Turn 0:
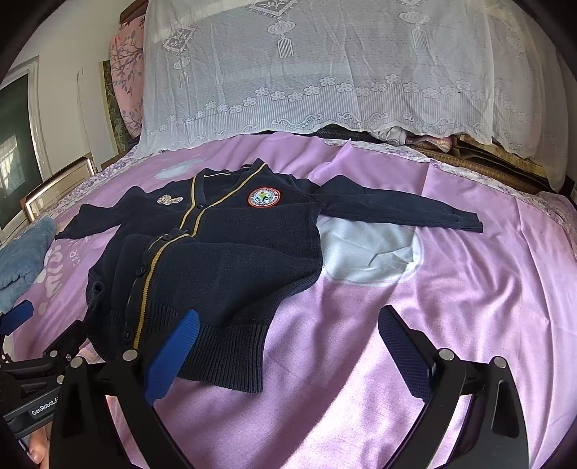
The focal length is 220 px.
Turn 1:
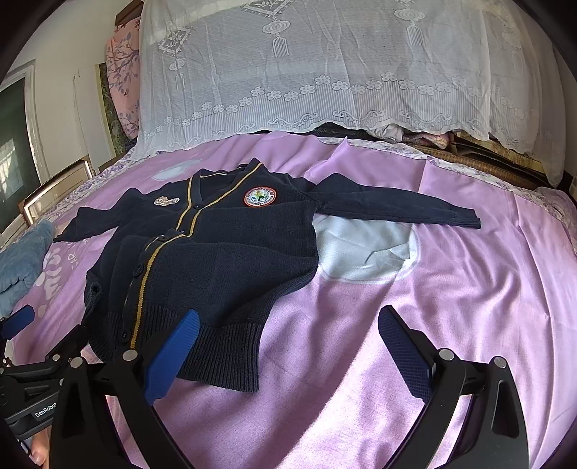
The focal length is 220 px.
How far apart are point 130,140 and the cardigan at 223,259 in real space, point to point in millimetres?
1624 millimeters

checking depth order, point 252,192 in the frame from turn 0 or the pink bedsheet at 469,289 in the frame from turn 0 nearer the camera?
the pink bedsheet at 469,289 in the frame from turn 0

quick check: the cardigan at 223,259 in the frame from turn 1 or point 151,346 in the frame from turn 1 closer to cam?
point 151,346 in the frame from turn 1

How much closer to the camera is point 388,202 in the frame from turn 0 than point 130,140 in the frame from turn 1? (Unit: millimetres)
809 millimeters

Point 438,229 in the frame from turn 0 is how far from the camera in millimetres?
290 millimeters

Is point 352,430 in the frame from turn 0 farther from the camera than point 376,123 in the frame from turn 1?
no

